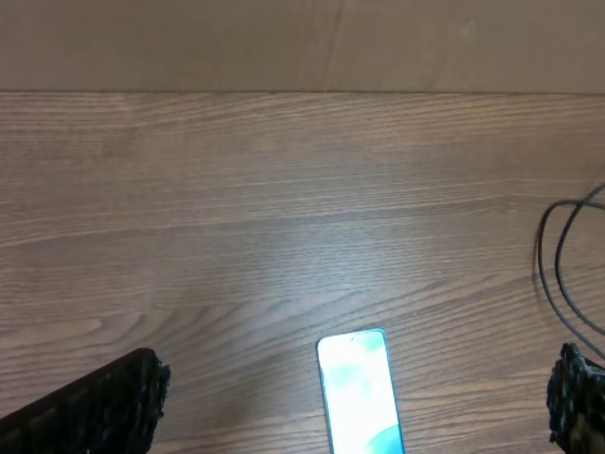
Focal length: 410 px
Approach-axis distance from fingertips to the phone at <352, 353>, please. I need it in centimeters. Around 26.7 cm
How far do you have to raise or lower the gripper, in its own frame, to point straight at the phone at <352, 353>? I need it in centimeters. Down by 24.5 cm
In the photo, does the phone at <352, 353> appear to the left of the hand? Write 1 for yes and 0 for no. 1
